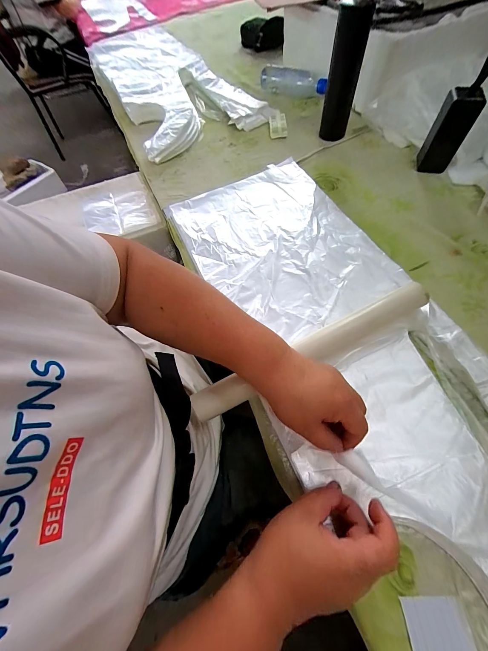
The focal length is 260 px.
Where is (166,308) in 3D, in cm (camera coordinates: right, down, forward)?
(-8.3, -1.9, 27.7)

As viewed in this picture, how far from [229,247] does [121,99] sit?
2.341 feet

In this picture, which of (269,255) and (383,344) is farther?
(269,255)

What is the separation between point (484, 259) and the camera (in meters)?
0.445

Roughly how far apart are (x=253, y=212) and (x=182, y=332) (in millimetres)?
358

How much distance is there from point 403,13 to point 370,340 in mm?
709

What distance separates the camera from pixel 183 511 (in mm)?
311

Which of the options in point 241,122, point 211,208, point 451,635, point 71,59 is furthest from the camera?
point 71,59

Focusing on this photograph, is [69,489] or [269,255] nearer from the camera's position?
[69,489]

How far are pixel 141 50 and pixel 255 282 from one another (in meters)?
1.110

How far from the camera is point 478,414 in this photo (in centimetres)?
33.1

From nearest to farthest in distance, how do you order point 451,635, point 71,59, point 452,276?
point 451,635, point 452,276, point 71,59

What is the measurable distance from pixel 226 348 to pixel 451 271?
42.6cm

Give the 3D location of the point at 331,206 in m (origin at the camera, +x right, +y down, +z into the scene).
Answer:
(0.178, -0.244, 0.527)

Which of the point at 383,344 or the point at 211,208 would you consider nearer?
the point at 383,344

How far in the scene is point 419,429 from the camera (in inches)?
12.58

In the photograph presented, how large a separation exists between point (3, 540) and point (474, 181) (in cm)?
83.1

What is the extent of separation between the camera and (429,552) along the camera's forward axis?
0.274 meters

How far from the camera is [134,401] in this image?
0.224 m

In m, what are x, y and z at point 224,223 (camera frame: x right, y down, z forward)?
(-0.040, -0.209, 0.527)

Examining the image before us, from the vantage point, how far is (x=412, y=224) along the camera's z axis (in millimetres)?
487

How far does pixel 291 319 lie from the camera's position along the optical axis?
412 millimetres

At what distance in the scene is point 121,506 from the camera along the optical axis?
19.4 centimetres
